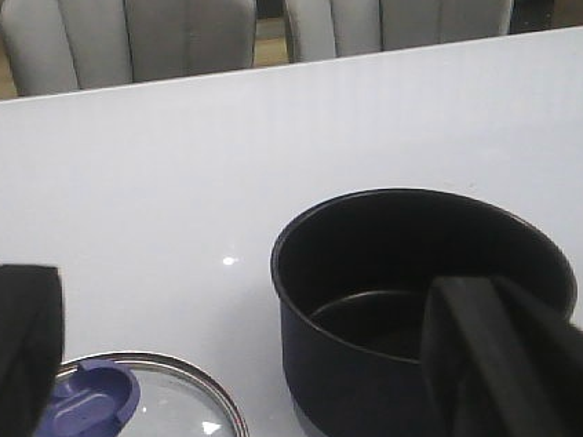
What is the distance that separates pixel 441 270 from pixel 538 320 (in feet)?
1.33

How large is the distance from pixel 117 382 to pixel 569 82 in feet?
2.34

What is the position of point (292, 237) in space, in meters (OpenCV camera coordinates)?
(0.001, 0.012, 0.442)

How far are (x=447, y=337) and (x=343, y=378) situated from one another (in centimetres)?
27.3

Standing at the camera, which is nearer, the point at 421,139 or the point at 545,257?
the point at 545,257

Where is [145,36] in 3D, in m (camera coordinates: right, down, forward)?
(-0.299, -0.372, 1.346)

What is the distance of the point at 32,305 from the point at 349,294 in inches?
16.64

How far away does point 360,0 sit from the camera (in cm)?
139.8

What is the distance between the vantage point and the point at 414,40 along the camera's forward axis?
1442mm

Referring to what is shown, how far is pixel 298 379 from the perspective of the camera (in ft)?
1.35

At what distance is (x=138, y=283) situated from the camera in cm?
53.9

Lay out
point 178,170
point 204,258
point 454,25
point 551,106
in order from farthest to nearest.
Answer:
1. point 454,25
2. point 551,106
3. point 178,170
4. point 204,258

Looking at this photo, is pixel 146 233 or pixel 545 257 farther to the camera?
pixel 146 233

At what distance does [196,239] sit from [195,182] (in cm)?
10.1

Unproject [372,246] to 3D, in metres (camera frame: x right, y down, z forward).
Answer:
(0.058, 0.019, 0.493)

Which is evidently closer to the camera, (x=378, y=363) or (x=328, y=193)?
(x=378, y=363)

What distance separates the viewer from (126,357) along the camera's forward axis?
457 millimetres

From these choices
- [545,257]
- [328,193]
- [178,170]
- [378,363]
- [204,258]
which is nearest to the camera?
[378,363]

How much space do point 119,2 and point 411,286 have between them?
3.420 feet

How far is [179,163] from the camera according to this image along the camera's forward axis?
2.324 feet

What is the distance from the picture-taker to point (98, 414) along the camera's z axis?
36.3 cm

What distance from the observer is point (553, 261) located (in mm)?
405

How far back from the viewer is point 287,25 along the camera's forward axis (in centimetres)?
129.0
